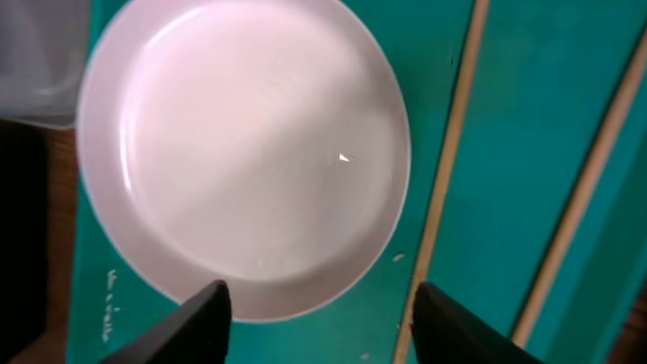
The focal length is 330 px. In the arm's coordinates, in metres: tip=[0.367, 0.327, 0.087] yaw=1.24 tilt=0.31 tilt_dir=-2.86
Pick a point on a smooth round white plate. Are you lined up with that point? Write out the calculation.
Smooth round white plate: at (244, 152)
Spot straight below the gripper: (350, 218)
Error right in the image ≈ -0.061 m
Error up in the image ≈ 0.034 m
Image right, in the arm's axes = (cos(yaw), sin(yaw)) = (cos(1.24), sin(1.24)) = (0.325, 0.946)
Image up, in the arm's axes = (-sin(yaw), cos(yaw)) = (-0.946, 0.325)
Move = error right * image right + error up * image up = -0.061 * (0.325, 0.946) + 0.034 * (-0.946, 0.325) = (-0.052, -0.047) m
Target = tip + move = (0.367, 0.327) + (-0.052, -0.047) = (0.315, 0.280) m
Distance to move = sqrt((-0.052)^2 + (-0.047)^2) = 0.070 m
Lined up (within 0.02 m)? 0.070 >= 0.02, so no
